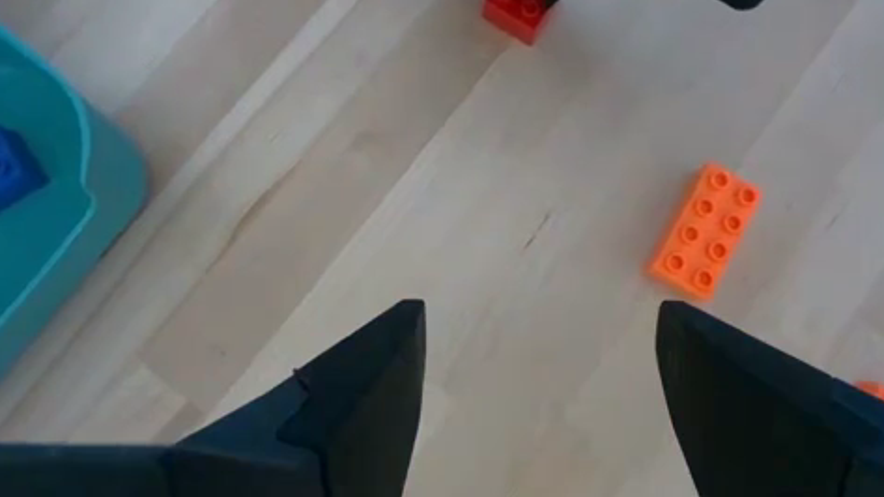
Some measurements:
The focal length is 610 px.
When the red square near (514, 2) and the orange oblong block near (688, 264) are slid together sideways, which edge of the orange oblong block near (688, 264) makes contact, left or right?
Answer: left
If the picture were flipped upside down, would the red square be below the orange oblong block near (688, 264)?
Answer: yes
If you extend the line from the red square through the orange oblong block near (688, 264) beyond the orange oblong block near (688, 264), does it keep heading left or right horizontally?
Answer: right
